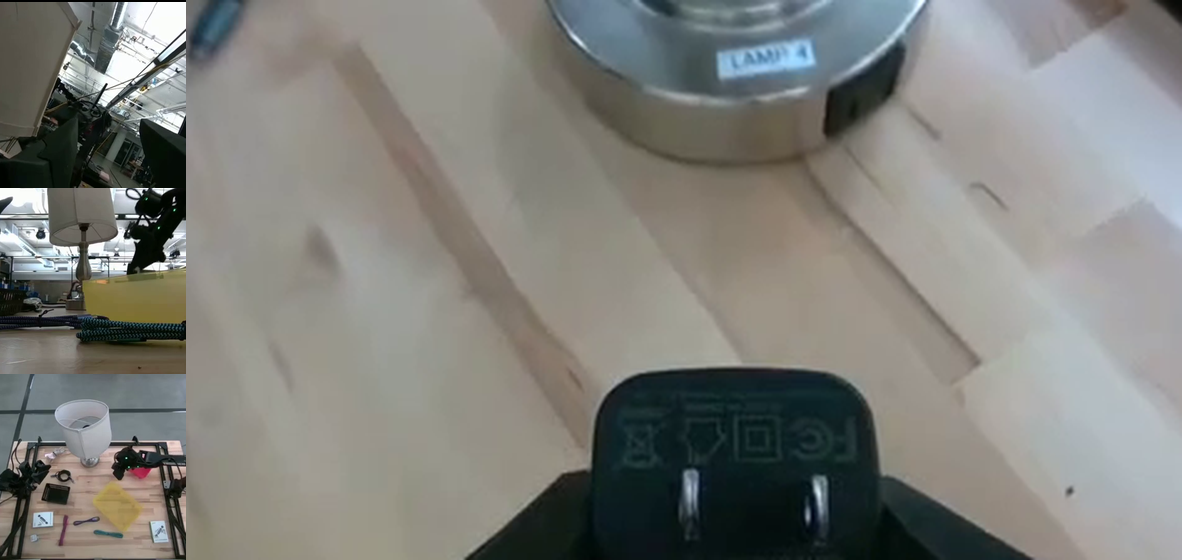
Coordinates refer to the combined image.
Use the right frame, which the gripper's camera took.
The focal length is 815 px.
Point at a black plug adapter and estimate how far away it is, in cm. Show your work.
Pixel: (729, 517)
Opposite edges: (591, 517), (879, 517)
Size in the image = 879 - 591 = 288 px
True size ≈ 3.2 cm
Depth = focal length * true size / size in the image = 815 * 3.2 / 288 = 9.1 cm
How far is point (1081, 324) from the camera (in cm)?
23.6
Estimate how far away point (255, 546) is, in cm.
23.9
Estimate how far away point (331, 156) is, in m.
0.279
